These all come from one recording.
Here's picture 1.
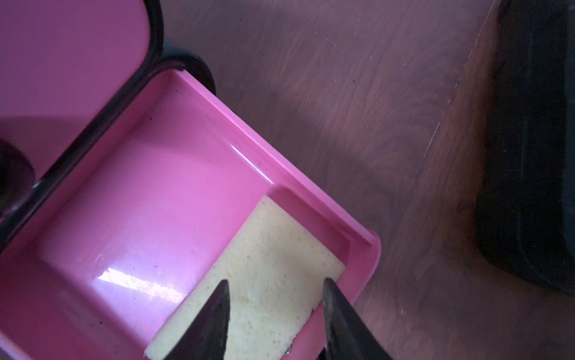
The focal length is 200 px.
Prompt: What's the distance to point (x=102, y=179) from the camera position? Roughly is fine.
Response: about 6 inches

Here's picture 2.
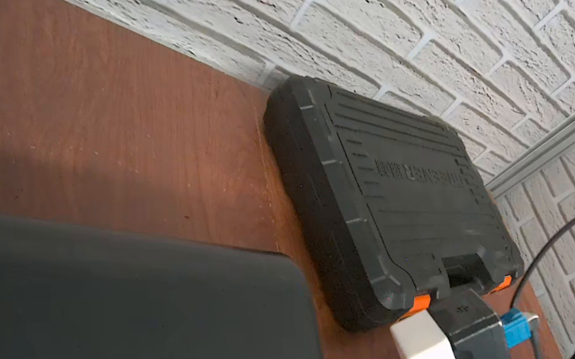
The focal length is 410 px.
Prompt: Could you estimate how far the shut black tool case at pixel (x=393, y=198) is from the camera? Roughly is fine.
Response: about 17 inches

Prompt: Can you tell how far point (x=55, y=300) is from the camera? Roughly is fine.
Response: about 5 inches

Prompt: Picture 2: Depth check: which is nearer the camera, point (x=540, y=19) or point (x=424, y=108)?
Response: point (x=540, y=19)

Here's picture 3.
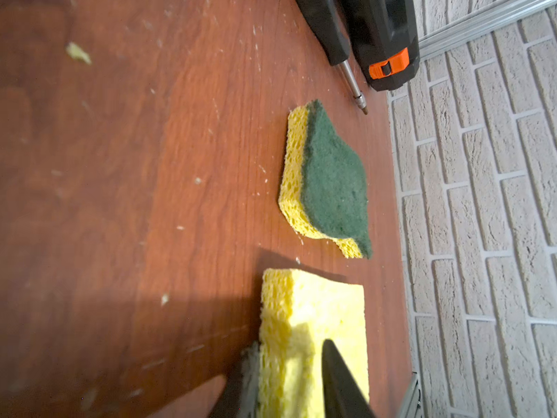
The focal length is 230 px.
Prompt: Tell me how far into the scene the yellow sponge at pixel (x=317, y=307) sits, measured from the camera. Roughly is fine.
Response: about 4 inches

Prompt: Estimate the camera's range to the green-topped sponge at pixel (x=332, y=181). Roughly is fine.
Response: about 6 inches

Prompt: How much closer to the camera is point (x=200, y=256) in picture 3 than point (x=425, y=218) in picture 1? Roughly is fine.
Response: 4 inches

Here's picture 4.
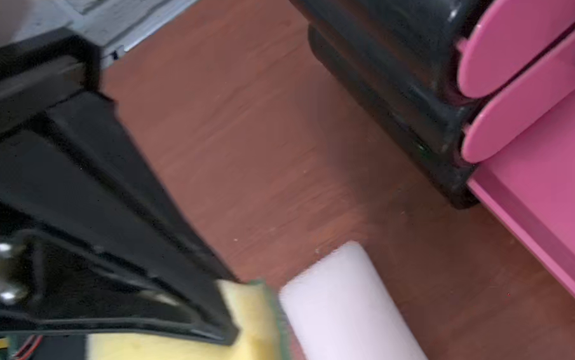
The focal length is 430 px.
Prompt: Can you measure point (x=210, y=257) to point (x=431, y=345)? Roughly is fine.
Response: about 8 inches

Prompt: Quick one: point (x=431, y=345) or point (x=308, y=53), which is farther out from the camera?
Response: point (x=308, y=53)

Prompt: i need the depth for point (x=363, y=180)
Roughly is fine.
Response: about 14 inches

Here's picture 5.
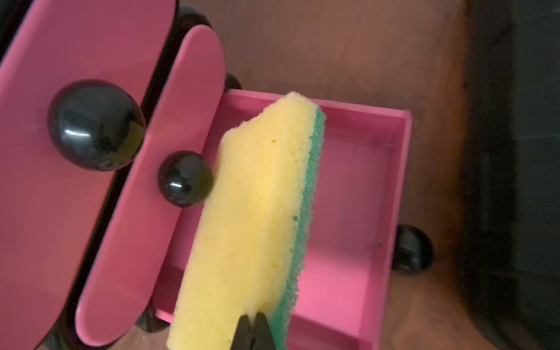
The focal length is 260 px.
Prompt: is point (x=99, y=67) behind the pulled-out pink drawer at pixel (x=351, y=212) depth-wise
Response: no

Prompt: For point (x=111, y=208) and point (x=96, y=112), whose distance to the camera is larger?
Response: point (x=111, y=208)

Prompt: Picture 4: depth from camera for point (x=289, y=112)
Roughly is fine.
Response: about 16 inches

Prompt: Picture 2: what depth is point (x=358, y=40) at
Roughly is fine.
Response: about 22 inches

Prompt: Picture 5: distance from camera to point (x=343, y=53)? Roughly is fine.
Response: about 10 inches

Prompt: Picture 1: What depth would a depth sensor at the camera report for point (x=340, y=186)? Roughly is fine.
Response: about 8 inches

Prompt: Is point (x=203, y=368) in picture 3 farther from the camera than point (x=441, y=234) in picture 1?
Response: no

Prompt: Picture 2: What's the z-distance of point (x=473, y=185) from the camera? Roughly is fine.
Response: about 23 inches

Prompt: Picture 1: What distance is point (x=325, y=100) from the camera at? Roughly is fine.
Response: about 9 inches

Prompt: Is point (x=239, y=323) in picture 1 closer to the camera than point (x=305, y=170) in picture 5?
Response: no

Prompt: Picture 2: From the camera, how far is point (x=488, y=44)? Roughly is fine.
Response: about 23 inches

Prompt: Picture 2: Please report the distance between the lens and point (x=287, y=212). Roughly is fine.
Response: about 18 inches

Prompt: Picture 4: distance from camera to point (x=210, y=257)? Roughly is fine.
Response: about 6 inches

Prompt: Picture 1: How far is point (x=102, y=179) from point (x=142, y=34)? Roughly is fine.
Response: about 5 inches

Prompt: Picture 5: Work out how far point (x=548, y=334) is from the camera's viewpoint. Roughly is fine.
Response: about 4 inches

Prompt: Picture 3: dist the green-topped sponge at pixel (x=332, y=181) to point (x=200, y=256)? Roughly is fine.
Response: about 4 inches

